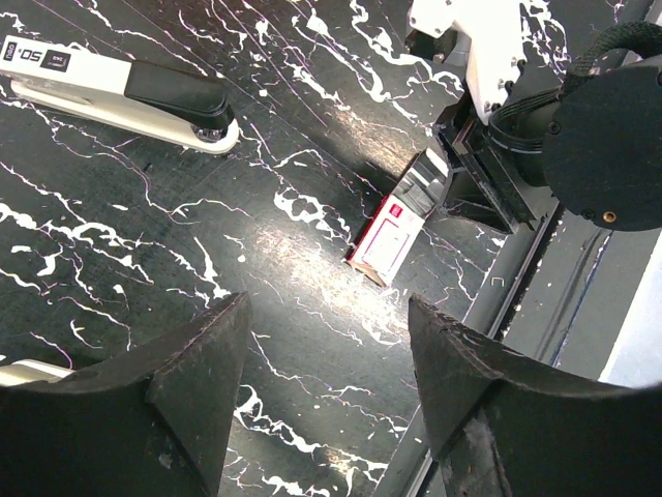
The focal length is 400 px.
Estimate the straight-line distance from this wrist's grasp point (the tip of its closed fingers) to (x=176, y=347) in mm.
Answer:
66

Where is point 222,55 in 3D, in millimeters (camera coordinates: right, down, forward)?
(-88, -158, 322)

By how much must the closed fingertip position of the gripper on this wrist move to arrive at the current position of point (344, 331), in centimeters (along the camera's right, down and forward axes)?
(1.2, 4.7, 18.6)

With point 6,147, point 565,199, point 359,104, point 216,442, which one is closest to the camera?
point 216,442

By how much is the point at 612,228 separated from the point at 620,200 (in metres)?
0.01

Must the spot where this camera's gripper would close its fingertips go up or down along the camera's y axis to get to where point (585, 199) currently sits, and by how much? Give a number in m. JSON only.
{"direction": "up", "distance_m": 0.040}

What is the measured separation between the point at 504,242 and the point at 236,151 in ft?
0.85

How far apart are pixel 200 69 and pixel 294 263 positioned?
0.17 metres

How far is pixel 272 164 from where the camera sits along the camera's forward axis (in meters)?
0.33

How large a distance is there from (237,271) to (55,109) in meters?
0.17

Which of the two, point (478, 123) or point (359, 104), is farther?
point (359, 104)

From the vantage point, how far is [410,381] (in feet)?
1.14

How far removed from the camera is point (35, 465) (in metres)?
0.05

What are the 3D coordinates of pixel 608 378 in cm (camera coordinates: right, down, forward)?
(28.1, 12.8, 40.5)

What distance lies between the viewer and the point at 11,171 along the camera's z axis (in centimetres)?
27.7

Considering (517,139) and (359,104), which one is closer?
(517,139)

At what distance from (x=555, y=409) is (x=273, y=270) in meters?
0.28

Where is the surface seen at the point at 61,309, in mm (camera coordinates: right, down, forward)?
(-190, 40, 280)

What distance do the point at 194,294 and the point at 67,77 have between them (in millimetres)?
165

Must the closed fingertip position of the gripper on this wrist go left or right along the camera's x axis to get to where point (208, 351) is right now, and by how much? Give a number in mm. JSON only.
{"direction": "left", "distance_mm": 29}

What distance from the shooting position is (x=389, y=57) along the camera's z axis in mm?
363

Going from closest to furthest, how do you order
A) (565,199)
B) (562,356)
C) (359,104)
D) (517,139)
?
(565,199)
(517,139)
(359,104)
(562,356)

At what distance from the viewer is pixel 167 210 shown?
0.995 ft

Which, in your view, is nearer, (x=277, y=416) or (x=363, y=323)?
(x=277, y=416)

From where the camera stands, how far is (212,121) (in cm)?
26.8

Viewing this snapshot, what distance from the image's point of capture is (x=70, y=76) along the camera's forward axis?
9.92 inches

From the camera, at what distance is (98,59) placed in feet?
0.83
